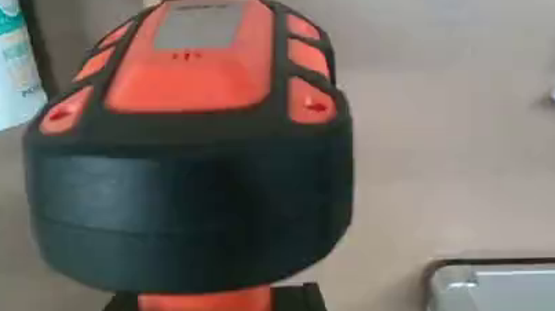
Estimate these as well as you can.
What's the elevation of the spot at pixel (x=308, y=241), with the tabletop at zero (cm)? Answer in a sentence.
Its height is 18.1cm.
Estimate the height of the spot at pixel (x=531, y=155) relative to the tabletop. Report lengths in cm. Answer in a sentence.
Its height is 0.0cm.
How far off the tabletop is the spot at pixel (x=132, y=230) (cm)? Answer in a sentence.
It's 18.4cm up.
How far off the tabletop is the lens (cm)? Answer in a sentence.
It's 24.9cm up.
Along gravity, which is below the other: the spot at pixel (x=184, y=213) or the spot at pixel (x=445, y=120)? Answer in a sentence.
The spot at pixel (x=445, y=120) is lower.
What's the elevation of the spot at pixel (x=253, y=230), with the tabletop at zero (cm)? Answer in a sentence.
Its height is 18.3cm.
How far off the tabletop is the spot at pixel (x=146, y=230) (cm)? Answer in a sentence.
Its height is 18.4cm.
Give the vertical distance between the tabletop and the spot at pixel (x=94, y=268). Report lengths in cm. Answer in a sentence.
It's 18.4cm up.
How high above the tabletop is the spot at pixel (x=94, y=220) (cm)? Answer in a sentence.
It's 18.3cm up.
